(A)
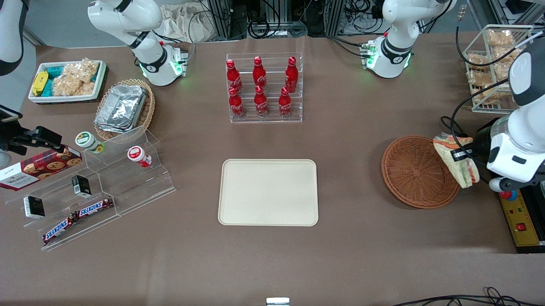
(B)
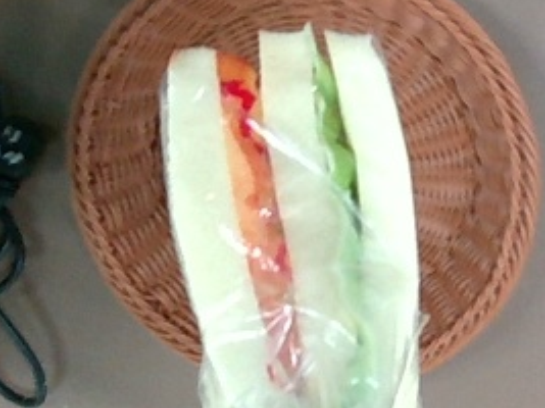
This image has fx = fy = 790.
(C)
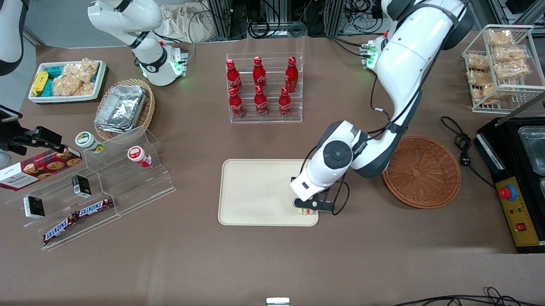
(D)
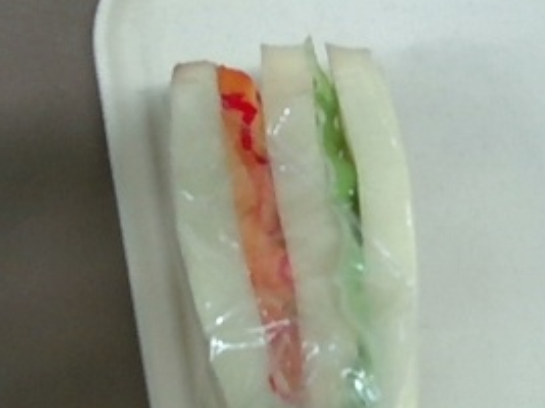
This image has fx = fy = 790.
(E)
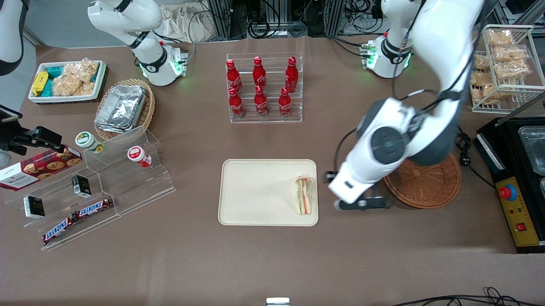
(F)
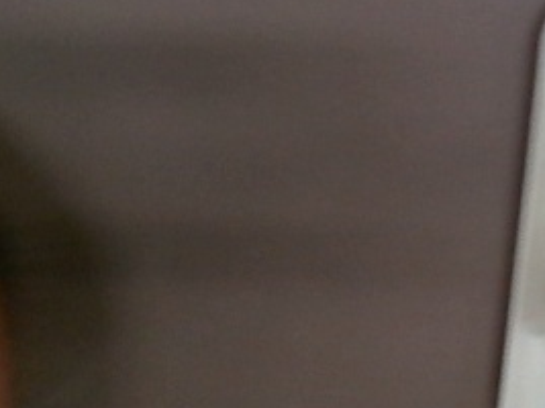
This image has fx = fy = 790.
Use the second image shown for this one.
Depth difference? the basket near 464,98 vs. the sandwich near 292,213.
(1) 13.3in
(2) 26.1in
(1) 13.3in
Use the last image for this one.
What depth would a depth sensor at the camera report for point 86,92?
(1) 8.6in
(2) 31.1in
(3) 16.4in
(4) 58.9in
(3) 16.4in
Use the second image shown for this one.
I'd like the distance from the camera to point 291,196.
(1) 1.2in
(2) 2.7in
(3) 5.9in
(3) 5.9in
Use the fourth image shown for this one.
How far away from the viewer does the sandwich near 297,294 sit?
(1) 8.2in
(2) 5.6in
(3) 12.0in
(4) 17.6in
(2) 5.6in
